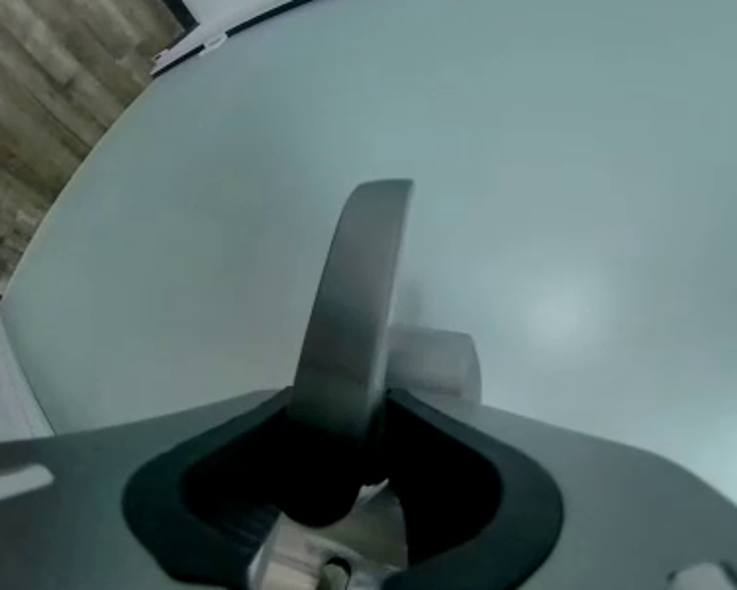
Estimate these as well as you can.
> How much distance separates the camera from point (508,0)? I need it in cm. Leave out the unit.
24.4
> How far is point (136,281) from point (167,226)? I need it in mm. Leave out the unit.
73
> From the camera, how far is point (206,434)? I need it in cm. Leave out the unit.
7.1
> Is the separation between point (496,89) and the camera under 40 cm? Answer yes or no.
Yes.
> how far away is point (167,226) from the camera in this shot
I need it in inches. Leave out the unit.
11.4
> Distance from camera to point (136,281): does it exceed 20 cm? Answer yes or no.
Yes.
